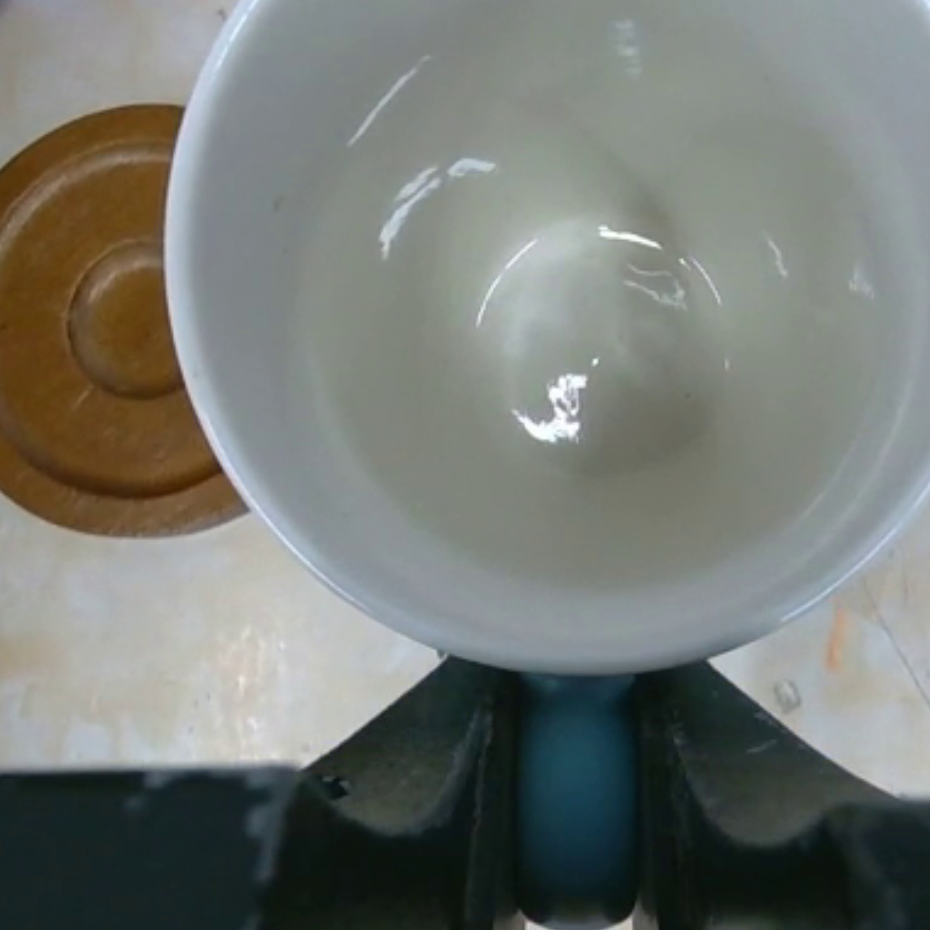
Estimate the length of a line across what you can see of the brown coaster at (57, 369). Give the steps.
Physical size ~ 10.3 cm
Opposite edges: (41, 140), (104, 533)
Apparent size = sqrt((104 - 41)**2 + (533 - 140)**2) = 398 px
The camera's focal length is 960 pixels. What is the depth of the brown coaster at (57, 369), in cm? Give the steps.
Depth = focal length * physical size / apparent size = 960 * 10.3 / 398 = 24.8 cm
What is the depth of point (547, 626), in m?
0.099
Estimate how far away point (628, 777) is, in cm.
10.2
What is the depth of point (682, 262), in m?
0.149
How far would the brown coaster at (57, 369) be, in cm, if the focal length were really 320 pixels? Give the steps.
Depth = focal length * physical size / apparent size = 320 * 10.3 / 398 = 8.3 cm
